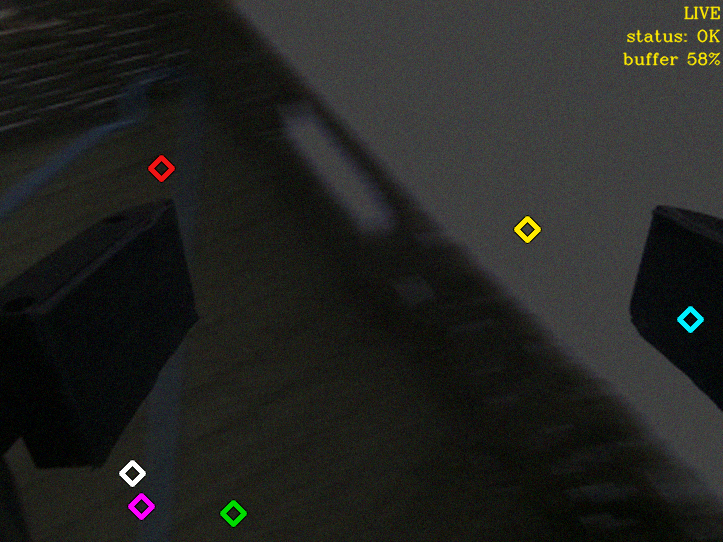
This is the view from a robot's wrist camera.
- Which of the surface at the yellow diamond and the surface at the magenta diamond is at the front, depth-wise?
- The surface at the magenta diamond.
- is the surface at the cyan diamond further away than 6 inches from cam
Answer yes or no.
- No.
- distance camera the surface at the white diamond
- About 8.6 inches.
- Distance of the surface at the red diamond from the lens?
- About 12.3 inches.
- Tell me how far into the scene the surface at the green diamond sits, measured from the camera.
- About 8.4 inches.
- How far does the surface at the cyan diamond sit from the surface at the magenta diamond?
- About 8.6 inches.
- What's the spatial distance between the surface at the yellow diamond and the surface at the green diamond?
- About 9.5 inches.
